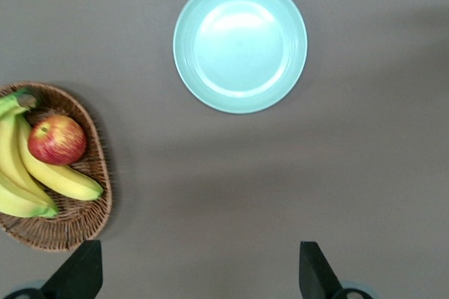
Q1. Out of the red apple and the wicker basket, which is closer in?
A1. red apple

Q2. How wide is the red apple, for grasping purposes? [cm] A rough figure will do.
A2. 8

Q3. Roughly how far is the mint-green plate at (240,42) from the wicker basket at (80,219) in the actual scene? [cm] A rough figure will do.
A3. 39

